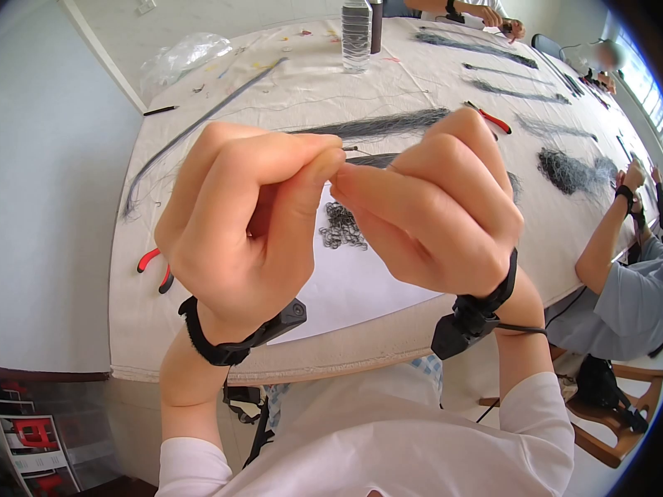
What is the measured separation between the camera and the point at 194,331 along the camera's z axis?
0.159 metres

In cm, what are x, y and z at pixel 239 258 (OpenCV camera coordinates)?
(-3.3, 0.4, 8.8)

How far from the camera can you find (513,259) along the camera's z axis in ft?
0.552

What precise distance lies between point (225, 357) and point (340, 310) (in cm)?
17.6

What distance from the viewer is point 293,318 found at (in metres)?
0.205

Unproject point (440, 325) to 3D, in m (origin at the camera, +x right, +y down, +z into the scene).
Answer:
(0.089, 0.061, 0.183)

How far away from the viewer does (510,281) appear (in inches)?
6.53

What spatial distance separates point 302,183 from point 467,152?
63 millimetres

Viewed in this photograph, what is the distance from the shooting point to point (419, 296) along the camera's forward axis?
31.8 centimetres

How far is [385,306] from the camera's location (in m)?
0.312

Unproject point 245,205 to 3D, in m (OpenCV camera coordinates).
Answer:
(-0.027, -0.014, 0.075)

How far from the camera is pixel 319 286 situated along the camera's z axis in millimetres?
322

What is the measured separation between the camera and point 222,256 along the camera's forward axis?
0.256 ft

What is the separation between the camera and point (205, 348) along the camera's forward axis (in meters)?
0.155
